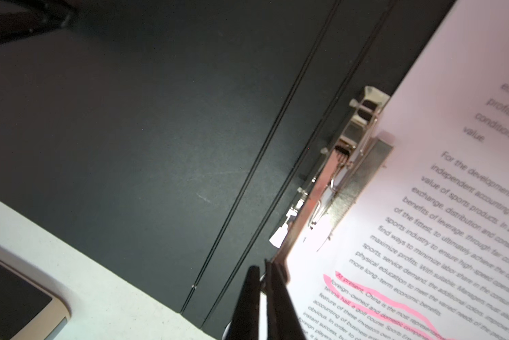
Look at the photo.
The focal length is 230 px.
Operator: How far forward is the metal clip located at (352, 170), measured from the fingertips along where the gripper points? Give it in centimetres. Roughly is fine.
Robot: Approximately 4 centimetres.
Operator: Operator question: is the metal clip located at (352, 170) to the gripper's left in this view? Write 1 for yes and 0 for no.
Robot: 0
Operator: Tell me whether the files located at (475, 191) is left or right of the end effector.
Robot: Right.
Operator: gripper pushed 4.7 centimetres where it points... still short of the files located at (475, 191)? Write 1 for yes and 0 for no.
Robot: 0
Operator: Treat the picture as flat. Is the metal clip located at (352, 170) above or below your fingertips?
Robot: Above.
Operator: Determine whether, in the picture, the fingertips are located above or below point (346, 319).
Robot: Above.
